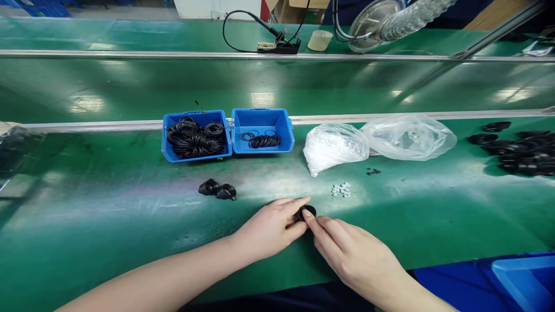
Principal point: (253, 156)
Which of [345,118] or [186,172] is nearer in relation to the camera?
[186,172]

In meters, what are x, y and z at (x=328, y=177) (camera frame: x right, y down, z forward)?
(0.161, 0.060, 0.297)

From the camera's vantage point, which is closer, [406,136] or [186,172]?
[186,172]

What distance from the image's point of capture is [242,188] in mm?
274

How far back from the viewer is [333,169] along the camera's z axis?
30.9 centimetres

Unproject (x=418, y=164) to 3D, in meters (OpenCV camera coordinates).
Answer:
(0.404, 0.024, 0.337)

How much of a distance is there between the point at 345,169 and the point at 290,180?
13.5cm

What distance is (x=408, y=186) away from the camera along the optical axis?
29.9 centimetres

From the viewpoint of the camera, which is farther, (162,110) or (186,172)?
(162,110)

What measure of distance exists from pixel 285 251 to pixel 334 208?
0.133m

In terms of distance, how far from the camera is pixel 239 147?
1.049 ft

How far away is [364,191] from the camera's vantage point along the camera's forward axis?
0.285 m

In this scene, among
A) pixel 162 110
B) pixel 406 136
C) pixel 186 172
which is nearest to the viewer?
pixel 186 172

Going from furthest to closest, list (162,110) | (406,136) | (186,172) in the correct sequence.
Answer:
(162,110), (406,136), (186,172)

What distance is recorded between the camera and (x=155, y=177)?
280mm

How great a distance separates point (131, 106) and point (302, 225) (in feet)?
6.347

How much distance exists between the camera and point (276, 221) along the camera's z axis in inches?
7.36

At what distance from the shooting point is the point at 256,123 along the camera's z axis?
1.116 ft

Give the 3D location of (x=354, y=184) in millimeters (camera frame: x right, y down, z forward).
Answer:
(213, 79, 291)

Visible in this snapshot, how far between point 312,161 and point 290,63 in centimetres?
61.5

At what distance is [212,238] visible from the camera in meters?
0.231

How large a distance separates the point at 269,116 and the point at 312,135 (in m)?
0.117

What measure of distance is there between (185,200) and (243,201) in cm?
10.9
